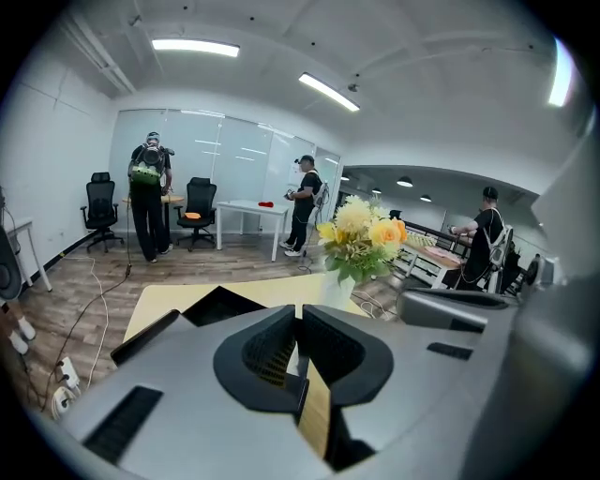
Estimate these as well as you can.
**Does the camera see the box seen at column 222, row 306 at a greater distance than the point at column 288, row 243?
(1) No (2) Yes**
(1) No

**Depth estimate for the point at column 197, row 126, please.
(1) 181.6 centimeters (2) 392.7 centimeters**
(1) 181.6 centimeters

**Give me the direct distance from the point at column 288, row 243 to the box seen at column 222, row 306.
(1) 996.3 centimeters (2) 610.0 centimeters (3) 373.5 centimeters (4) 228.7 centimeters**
(4) 228.7 centimeters

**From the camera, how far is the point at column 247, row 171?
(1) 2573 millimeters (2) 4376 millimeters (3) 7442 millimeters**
(1) 2573 millimeters

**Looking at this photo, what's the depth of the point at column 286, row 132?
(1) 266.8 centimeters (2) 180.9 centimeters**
(1) 266.8 centimeters

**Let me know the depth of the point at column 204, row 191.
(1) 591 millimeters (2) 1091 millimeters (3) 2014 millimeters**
(3) 2014 millimeters

